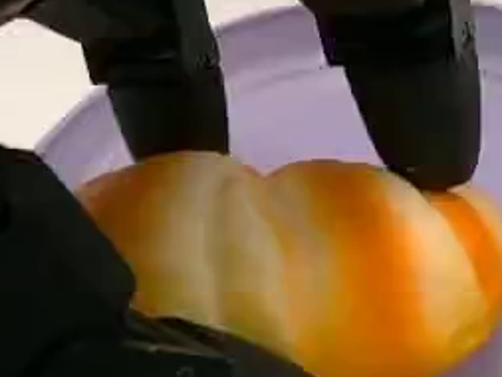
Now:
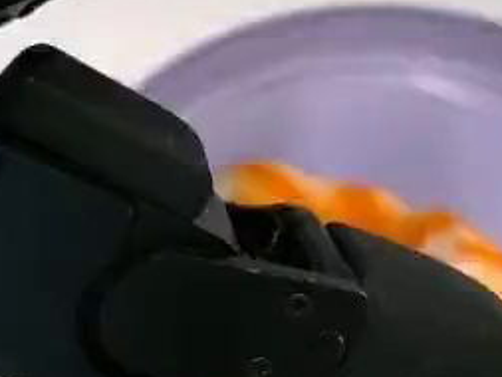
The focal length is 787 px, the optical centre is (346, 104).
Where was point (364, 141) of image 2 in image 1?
[340, 122]
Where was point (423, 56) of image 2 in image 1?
hidden
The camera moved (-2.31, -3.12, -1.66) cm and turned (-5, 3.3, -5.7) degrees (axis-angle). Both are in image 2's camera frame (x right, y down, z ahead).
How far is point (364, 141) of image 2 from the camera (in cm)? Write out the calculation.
In image 1: (340, 122)
Lens distortion: small
With the camera's turn undone = (340, 122) rotated by (5, -3.3, 5.7) degrees = (296, 50)
Disparity in y = 50 − 141 = -91 px
Pixels from centre = 50 − 104 = -54 px
Depth = (focal length × move down − pixels from centre × move ahead) ÷ disparity = (787 × (-3.12) − (-54) × (-1.66)) ÷ (-91) = (-2455.44 − 89.64) ÷ (-91) = -2545.08 ÷ (-91) = 28.0 cm
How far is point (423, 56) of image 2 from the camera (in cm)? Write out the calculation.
In image 1: hidden, so can't triangulate
Depth ≈ 30.1 cm
